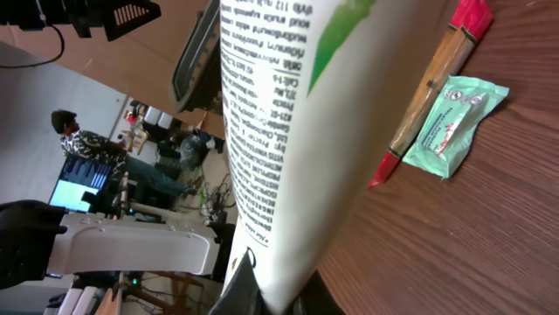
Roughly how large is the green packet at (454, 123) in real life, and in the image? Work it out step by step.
Actual span ≈ 12.2 cm
Edges: (426, 170), (481, 81)
Span in pixels = √((481 − 426)² + (170 − 81)²) = 105 px
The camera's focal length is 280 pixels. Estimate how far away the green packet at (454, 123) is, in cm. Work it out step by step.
Distance = focal length × actual span / span in pixels = 280 × 12.2 / 105 = 32.5 cm
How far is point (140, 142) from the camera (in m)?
3.429
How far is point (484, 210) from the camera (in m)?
0.309
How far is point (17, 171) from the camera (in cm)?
318.3
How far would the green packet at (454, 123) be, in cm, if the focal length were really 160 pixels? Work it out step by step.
Distance = focal length × actual span / span in pixels = 160 × 12.2 / 105 = 18.6 cm
